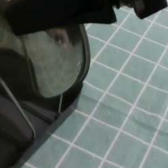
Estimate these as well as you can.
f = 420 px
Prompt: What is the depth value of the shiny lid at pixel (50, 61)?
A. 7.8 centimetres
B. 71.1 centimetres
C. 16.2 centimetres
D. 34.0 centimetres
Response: D

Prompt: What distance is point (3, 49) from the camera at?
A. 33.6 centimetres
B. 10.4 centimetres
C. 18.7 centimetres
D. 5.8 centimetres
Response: A

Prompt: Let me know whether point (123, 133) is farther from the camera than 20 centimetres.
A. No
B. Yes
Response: B

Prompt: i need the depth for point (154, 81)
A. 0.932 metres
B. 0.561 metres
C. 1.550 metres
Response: B

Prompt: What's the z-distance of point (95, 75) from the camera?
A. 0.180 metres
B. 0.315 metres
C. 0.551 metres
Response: C

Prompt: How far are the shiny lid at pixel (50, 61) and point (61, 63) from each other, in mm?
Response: 10 millimetres.

